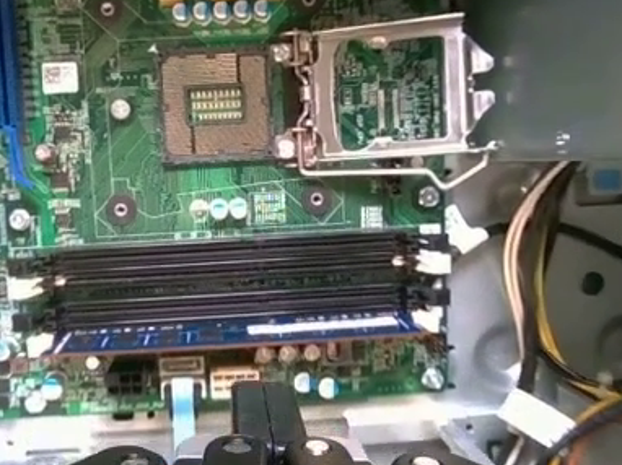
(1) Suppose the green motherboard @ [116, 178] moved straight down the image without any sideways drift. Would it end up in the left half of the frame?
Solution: yes
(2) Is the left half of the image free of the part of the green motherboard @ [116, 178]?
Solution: no
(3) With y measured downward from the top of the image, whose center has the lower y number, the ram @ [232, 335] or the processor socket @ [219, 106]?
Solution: the processor socket
